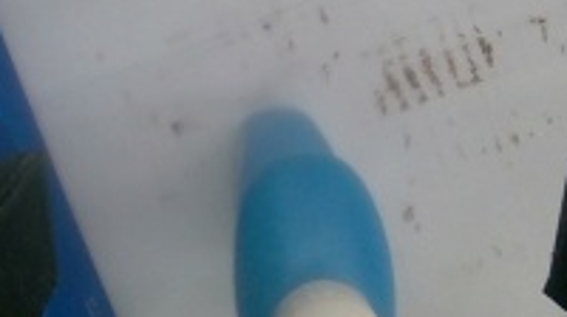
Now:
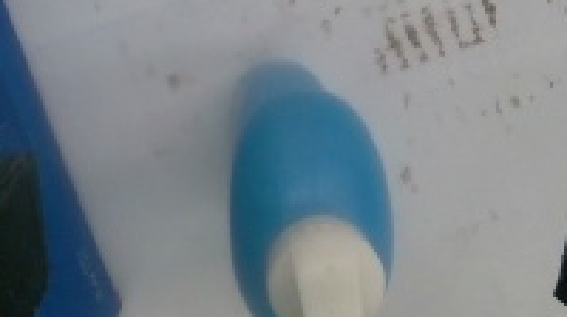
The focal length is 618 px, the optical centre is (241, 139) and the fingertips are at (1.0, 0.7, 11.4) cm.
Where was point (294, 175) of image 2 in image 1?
[296, 240]
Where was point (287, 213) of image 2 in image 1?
[289, 279]
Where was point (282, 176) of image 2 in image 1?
[283, 241]
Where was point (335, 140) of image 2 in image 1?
[335, 201]
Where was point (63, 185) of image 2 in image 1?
[71, 233]
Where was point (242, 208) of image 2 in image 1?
[246, 267]
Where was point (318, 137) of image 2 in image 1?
[319, 199]
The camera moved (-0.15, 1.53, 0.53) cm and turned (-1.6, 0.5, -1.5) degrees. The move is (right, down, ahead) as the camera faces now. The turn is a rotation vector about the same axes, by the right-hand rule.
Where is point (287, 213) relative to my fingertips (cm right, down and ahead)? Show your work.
Match in image 1: (289, 279)
Lens distortion: small
With the camera's turn undone = (289, 279) rotated by (1.6, -0.5, 1.5) degrees = (280, 262)
Disparity in y = 262 - 213 = 49 px
Pixels from centre = 262 - 139 = 123 px
Depth = (focal length * move down - pixels from centre * move ahead) / disparity = (618 * 1.53 - 123 * 0.53) / 49 = (945.54 - 65.19) / 49 = 880.35 / 49 = 18.0 cm
Right of the camera = (x - centre x) * depth / focal length = (287 - 241) * 18.0 / 618 = 1.3 cm
Down from the camera = (y - centre y) * depth / focal length = (213 - 139) * 18.0 / 618 = 2.2 cm
Offset = (right, down, depth) - fingertips = (1.3, 2.2, 18.0) - (1.0, 0.7, 11.4) = (0.3, 1.5, 6.6) cm
Would closing now pinch that exact spot? no
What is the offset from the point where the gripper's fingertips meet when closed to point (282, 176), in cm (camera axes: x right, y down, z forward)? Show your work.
Match in image 1: (283, 241)
Lens distortion: small
With the camera's turn undone = (283, 241) rotated by (1.6, -0.5, 1.5) degrees = (275, 224)
Disparity in y = 224 - 176 = 48 px
Pixels from centre = 224 - 139 = 85 px
Depth = (focal length * move down - pixels from centre * move ahead) / disparity = (618 * 1.53 - 85 * 0.53) / 48 = (945.54 - 45.05) / 48 = 900.49 / 48 = 18.8 cm
Right of the camera = (x - centre x) * depth / focal length = (282 - 241) * 18.8 / 618 = 1.2 cm
Down from the camera = (y - centre y) * depth / focal length = (176 - 139) * 18.8 / 618 = 1.1 cm
Offset = (right, down, depth) - fingertips = (1.2, 1.1, 18.8) - (1.0, 0.7, 11.4) = (0.2, 0.4, 7.4) cm
Would closing now pinch that exact spot? no
